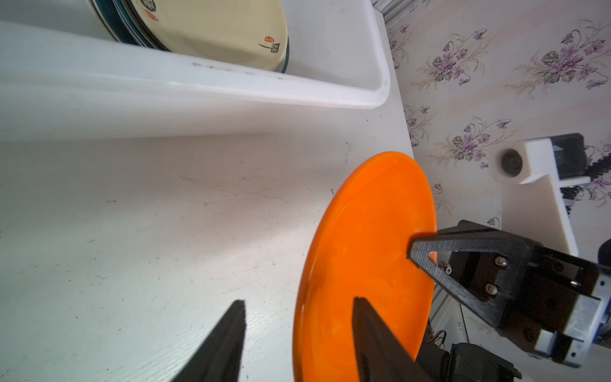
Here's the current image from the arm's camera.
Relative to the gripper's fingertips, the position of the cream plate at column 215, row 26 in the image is higher.
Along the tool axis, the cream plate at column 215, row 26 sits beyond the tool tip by 21.6 cm.
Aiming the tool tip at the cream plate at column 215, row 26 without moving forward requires 9.3 cm to the left and 12.9 cm up.
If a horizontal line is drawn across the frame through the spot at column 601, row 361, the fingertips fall above it.
